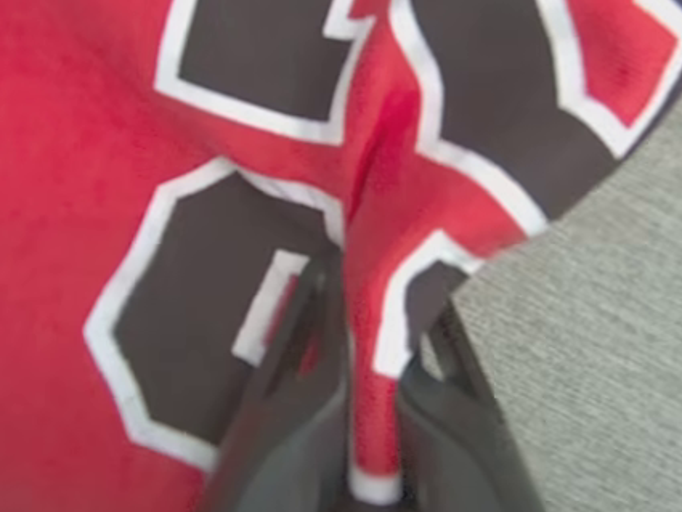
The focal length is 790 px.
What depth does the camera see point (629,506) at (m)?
~0.167 metres
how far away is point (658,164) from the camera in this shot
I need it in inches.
~6.4 inches
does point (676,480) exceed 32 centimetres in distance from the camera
No
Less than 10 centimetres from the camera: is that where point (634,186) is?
No
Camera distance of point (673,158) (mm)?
~163 millimetres
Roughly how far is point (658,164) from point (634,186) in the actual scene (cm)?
~0.7 centimetres
